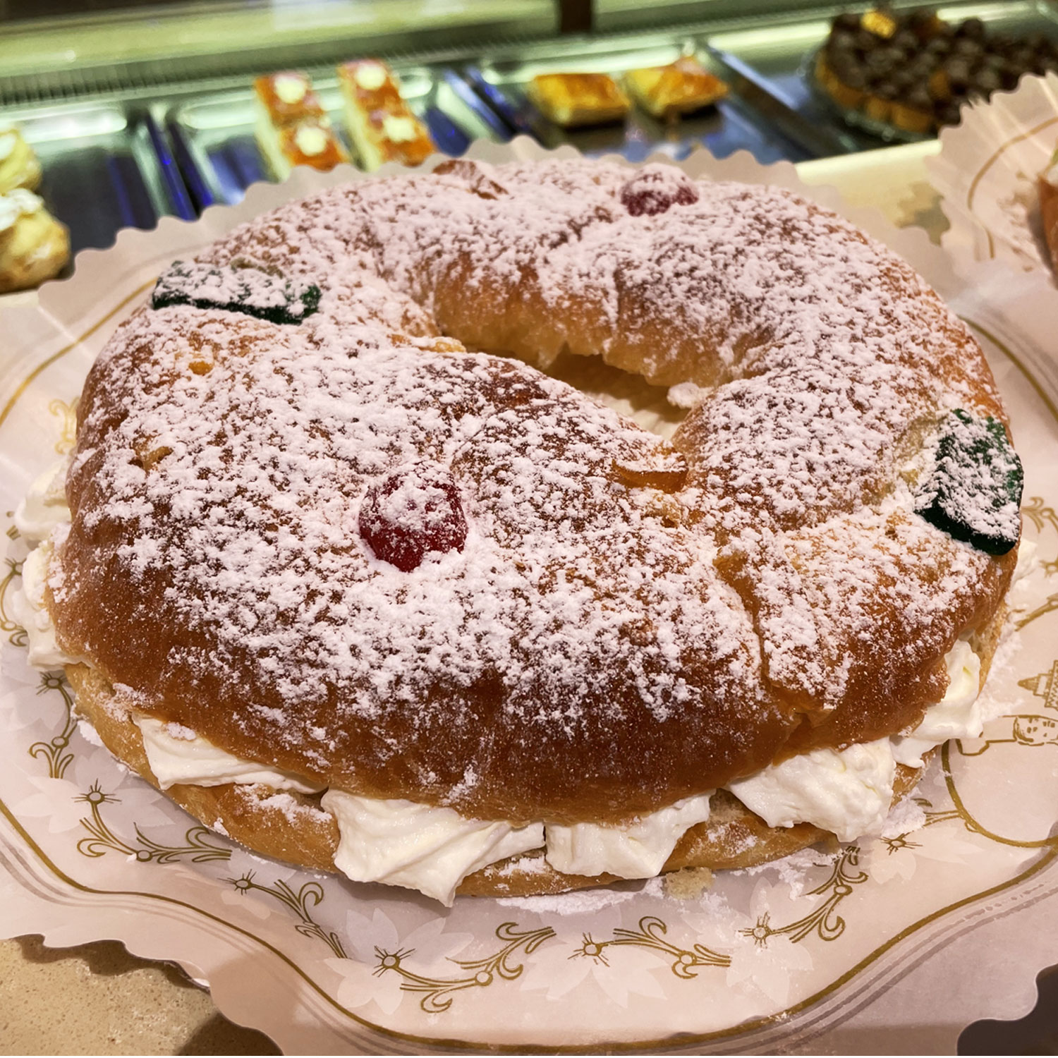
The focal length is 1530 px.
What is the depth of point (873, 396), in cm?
45.8
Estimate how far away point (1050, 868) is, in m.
0.429
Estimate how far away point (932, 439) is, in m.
0.463
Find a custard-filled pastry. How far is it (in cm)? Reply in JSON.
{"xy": [533, 528], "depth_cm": 42.1}
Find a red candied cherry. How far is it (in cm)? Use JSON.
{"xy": [412, 515], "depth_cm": 41.5}
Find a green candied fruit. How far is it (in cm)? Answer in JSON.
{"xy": [235, 291], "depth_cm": 48.4}
